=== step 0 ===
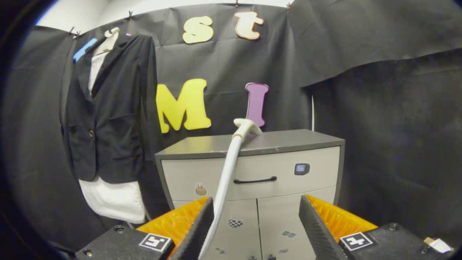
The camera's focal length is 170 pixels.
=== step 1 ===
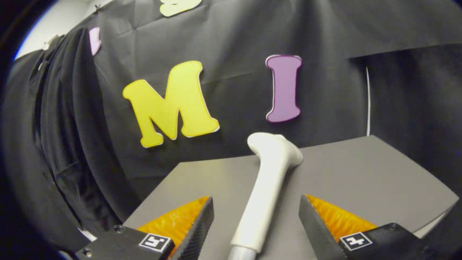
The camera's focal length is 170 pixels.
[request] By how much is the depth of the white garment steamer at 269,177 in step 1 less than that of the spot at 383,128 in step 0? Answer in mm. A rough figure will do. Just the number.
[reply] 217
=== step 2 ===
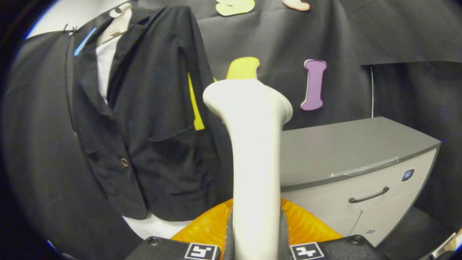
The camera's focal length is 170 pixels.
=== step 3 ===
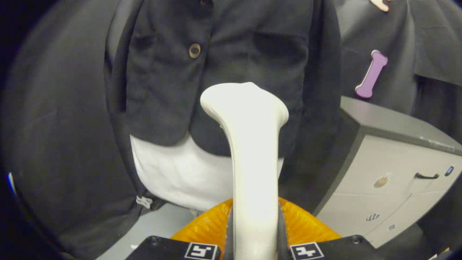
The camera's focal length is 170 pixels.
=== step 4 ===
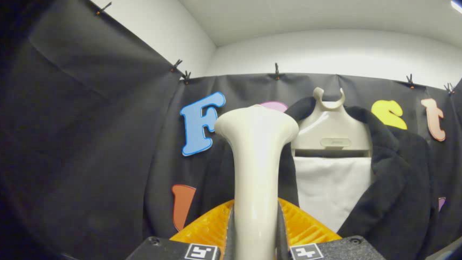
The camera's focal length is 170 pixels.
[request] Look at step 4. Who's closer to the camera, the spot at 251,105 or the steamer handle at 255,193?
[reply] steamer handle at 255,193
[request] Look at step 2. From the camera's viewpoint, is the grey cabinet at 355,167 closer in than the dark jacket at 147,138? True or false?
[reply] True
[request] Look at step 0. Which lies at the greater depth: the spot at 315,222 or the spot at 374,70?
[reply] spot at 374,70
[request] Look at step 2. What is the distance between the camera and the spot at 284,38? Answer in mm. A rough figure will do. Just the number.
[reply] 688
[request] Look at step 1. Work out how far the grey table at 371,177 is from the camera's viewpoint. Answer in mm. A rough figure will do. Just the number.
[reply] 203
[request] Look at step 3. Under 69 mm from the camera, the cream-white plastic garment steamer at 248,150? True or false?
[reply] False
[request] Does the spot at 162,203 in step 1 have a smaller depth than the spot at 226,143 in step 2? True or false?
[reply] True
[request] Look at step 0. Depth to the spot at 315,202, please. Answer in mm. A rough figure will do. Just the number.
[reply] 120
